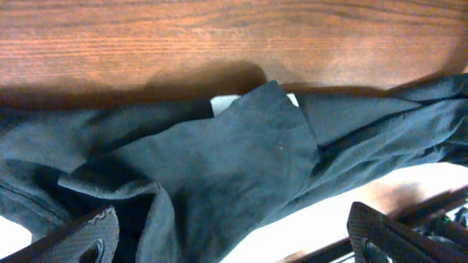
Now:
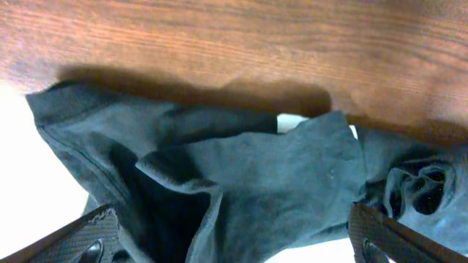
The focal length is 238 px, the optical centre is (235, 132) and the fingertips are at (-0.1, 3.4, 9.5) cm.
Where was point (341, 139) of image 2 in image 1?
[280, 109]
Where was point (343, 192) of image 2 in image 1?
[296, 160]
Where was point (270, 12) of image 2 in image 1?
out of view
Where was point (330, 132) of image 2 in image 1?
[267, 104]
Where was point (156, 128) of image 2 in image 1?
[79, 140]
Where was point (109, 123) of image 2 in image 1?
[22, 146]
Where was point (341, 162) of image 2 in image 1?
[286, 131]
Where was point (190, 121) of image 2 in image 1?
[116, 125]
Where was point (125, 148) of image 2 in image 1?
[52, 168]
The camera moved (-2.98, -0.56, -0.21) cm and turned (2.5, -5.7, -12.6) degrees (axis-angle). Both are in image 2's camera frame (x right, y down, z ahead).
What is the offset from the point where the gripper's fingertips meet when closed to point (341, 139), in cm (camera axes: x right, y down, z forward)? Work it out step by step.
Match in image 1: (280, 109)
Lens distortion: small
Without the rotation = (280, 109) rotated by (-2.5, 5.7, 12.6) degrees = (308, 132)
Disparity in x = 308 - 341 = -33 px
Pixels from centre = 308 - 235 = 73 px
Depth = (focal length × move right - pixels from centre × move ahead) / disparity = (238 × (-2.98) - 73 × (-0.21)) / (-33) = (-709.24 - (-15.33)) / (-33) = -693.91 / (-33) = 21.0 cm
Right of the camera = (x - centre x) × depth / focal length = (341 - 235) × 21.0 / 238 = 9.4 cm
Down from the camera = (y - centre y) × depth / focal length = (139 - 132) × 21.0 / 238 = 0.6 cm
From the fingertips = (right, down, depth) - fingertips = (9.4, 0.6, 21.0) - (-0.1, 3.4, 9.5) = (9.5, -2.8, 11.5) cm
Is that point where the fingertips would close? no
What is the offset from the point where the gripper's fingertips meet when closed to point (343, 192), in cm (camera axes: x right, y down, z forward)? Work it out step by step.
Match in image 1: (296, 160)
Lens distortion: small
Without the rotation = (296, 160) rotated by (-2.5, 5.7, 12.6) degrees = (313, 187)
Disparity in x = 313 - 343 = -30 px
Pixels from centre = 313 - 235 = 78 px
Depth = (focal length × move right - pixels from centre × move ahead) / disparity = (238 × (-2.98) - 78 × (-0.21)) / (-30) = (-709.24 - (-16.38)) / (-30) = -692.86 / (-30) = 23.1 cm
Right of the camera = (x - centre x) × depth / focal length = (343 - 235) × 23.1 / 238 = 10.5 cm
Down from the camera = (y - centre y) × depth / focal length = (192 - 132) × 23.1 / 238 = 5.8 cm
From the fingertips = (right, down, depth) - fingertips = (10.5, 5.8, 23.1) - (-0.1, 3.4, 9.5) = (10.6, 2.4, 13.6) cm
Is that point where the fingertips would close? no
